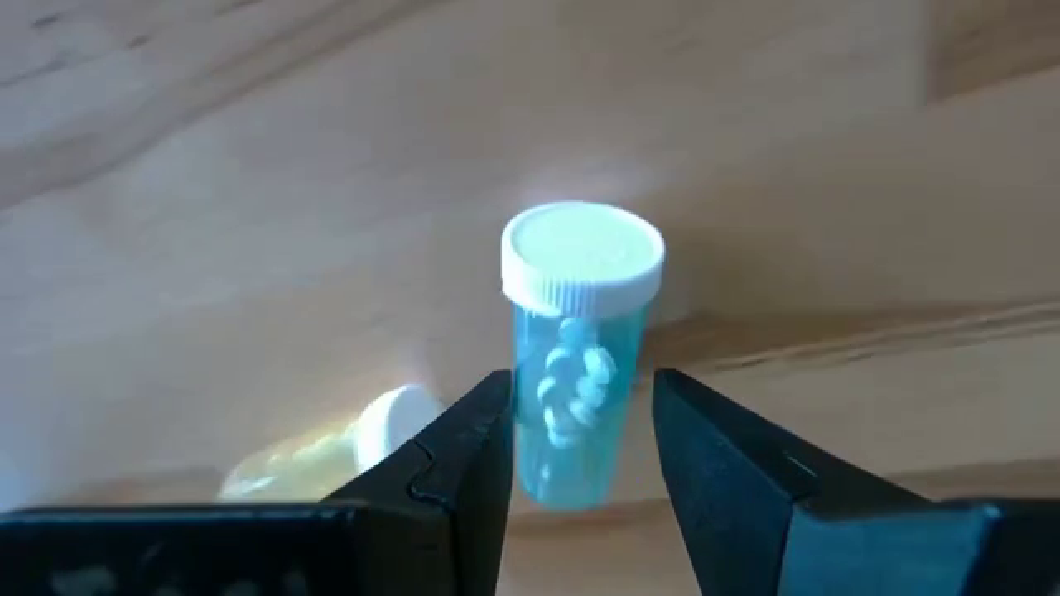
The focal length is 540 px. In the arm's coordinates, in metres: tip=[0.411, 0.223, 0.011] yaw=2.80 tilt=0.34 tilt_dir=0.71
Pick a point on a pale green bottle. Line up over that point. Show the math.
Pale green bottle: at (572, 391)
Going straight down, the gripper lands at: (593, 391)
Gap right in the picture ≈ -0.003 m
Gap up in the picture ≈ 0.008 m
Picture right, in the arm's axes = (cos(yaw), sin(yaw)) = (cos(2.80), sin(2.80)) = (-0.942, 0.335)
Picture up, in the arm's axes = (-sin(yaw), cos(yaw)) = (-0.335, -0.942)
Move = gap right × picture right + gap up × picture up = -0.003 × (-0.942, 0.335) + 0.008 × (-0.335, -0.942) = (0.000, -0.009) m
Target = tip + move = (0.411, 0.223) + (0.000, -0.009) = (0.411, 0.214) m
Length of the move = √(0.000² + (-0.009)²) = 0.009 m
Lined up before moving (within 0.02 m)? 0.009 < 0.02, so yes
